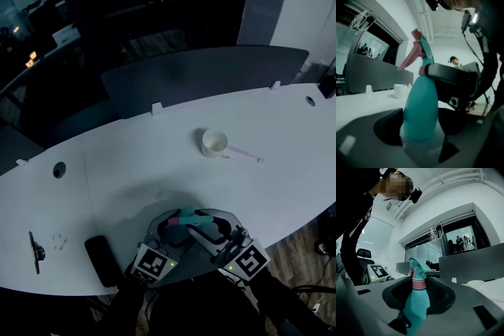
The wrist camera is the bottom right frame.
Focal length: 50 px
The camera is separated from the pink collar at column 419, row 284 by 0.09 m.
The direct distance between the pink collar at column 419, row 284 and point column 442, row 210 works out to 1.12 m.
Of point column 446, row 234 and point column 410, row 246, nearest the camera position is point column 446, row 234.
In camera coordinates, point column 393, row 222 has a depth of 1.65 m.
